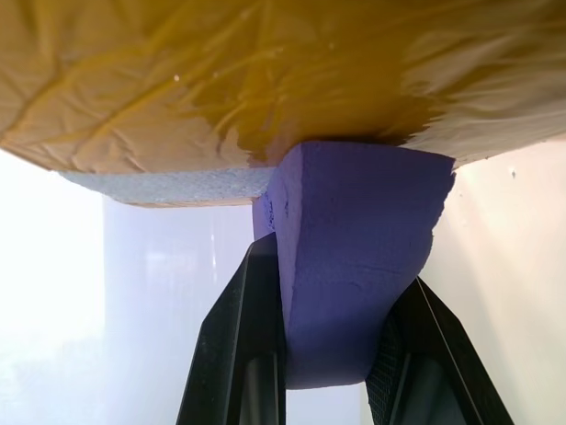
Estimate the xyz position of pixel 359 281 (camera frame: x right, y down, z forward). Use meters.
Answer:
(0.013, 0.012, 0.061)

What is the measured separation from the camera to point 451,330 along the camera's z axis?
65 millimetres

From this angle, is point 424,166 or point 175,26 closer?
point 175,26

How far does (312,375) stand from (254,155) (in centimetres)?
4.4

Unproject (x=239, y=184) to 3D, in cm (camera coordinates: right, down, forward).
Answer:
(-1.0, -0.6, 8.2)

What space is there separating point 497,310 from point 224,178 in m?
0.310

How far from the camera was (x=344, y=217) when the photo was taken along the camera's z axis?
5.7 centimetres

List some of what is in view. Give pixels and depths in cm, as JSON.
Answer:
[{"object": "purple foam block", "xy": [353, 258], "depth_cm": 6.0}]

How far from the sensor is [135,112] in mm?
51

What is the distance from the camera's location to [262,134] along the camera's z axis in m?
0.057

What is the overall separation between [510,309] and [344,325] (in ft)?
0.952

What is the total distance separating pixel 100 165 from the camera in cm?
6.8

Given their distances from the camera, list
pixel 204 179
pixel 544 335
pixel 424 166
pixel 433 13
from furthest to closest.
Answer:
pixel 544 335, pixel 204 179, pixel 424 166, pixel 433 13

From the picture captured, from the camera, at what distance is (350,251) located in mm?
59

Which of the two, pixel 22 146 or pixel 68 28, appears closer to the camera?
pixel 68 28

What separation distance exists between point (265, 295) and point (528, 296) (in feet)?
0.945

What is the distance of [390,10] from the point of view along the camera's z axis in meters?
0.033

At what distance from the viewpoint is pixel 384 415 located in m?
0.068
